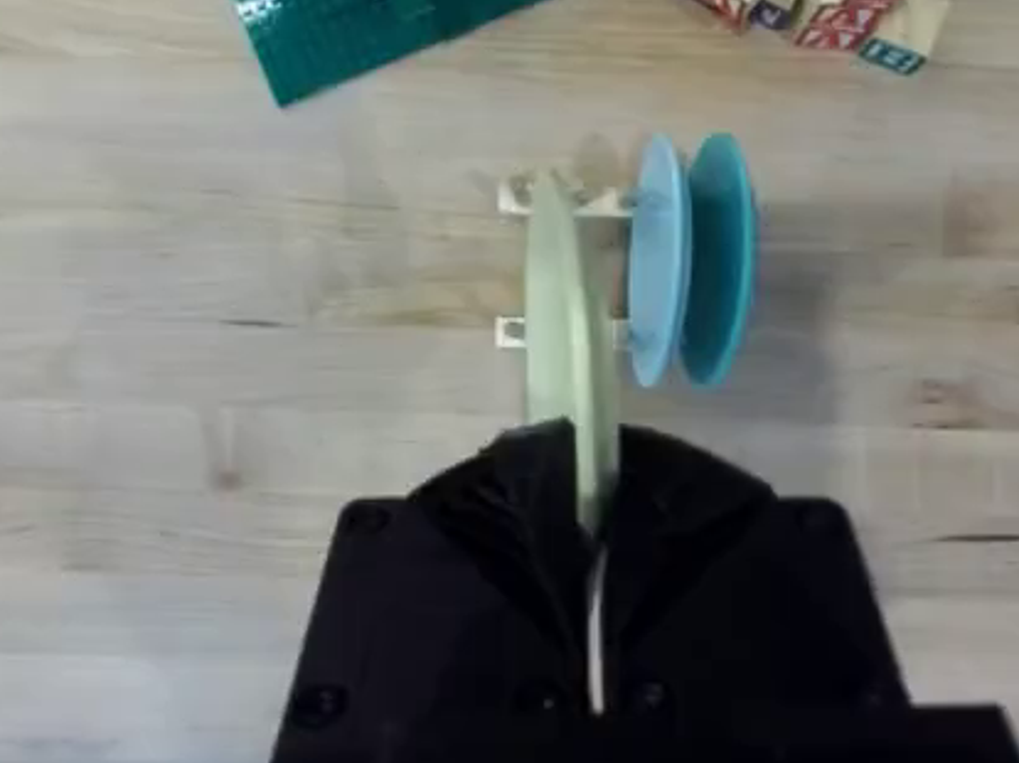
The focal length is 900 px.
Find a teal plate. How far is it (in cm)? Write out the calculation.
Location: (719, 257)
Opposite edges: (714, 383), (728, 135)
Size in pixels = √((728 − 714)² + (383 − 135)²) = 248 px
Real size ≈ 10.5 cm
Depth = focal length × real size / size in pixels = 900 × 10.5 / 248 = 38.1 cm
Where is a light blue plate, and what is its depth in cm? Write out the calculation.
Location: (660, 257)
Opposite edges: (659, 136), (659, 380)
Size in pixels = 380 − 136 = 244 px
Real size ≈ 10.8 cm
Depth = focal length × real size / size in pixels = 900 × 10.8 / 244 = 39.8 cm
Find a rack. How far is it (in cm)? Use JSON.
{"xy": [606, 205], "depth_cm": 45.4}
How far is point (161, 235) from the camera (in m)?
0.472
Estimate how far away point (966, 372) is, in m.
0.475
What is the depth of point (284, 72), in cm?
46.7
